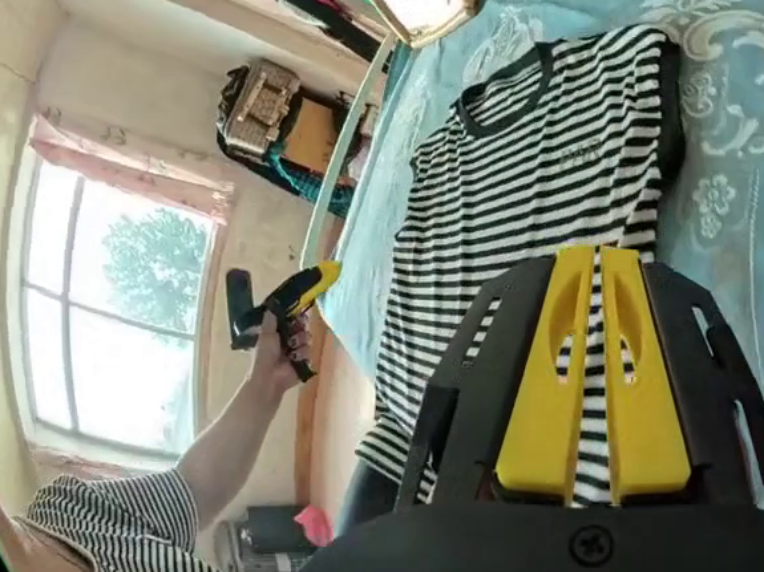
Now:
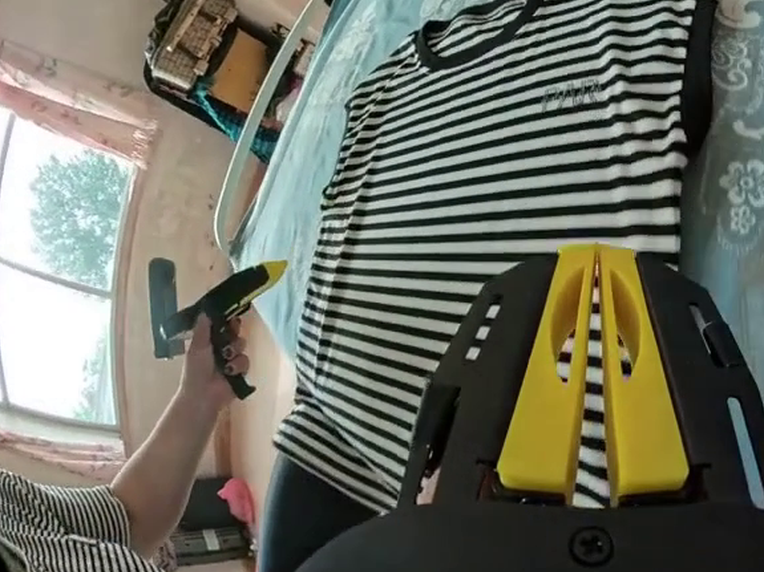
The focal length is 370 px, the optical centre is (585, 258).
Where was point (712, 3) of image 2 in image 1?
[677, 49]
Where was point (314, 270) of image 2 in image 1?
[389, 304]
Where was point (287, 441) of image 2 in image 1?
[368, 449]
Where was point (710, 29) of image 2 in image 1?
[677, 75]
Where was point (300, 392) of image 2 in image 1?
[379, 409]
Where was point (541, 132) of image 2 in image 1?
[557, 176]
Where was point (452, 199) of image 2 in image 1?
[493, 236]
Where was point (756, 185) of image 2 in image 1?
[721, 195]
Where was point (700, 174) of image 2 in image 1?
[678, 192]
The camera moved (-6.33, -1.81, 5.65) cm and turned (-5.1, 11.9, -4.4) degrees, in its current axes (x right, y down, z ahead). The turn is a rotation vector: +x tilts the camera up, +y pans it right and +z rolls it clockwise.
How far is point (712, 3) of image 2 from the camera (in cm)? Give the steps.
Same point in image 1: (677, 49)
Lens distortion: too large to triangulate
Estimated depth ≈ 25.3 cm
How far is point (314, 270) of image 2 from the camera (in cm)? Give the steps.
Same point in image 1: (389, 304)
Lens distortion: too large to triangulate
Estimated depth ≈ 44.6 cm
